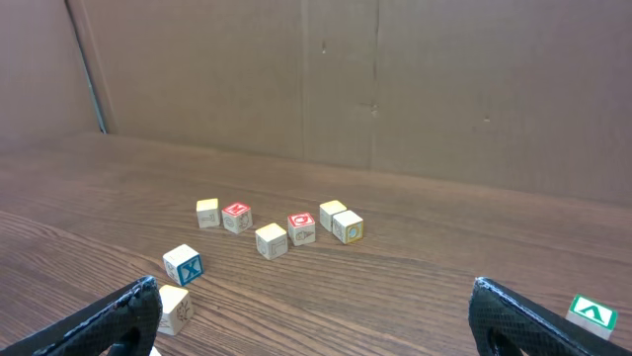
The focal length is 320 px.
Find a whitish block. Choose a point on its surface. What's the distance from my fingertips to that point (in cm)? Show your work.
Where the fingertips would meet: pixel (312, 294), depth: about 9.5 cm
Whitish block: pixel (174, 296), depth: about 31.0 cm
Ahead = object depth - fingertip depth = 31.0 - 9.5 = 21.5 cm
Right of the fingertips: about -13.5 cm
Down from the fingertips: about 8.1 cm
Straight-line distance = sqrt(ahead^2 + right^2 + down^2) = sqrt(21.5^2 + (-13.5)^2 + 8.1^2) = 26.6 cm
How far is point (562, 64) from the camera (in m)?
0.46
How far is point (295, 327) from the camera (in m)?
0.31
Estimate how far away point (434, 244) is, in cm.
42.4
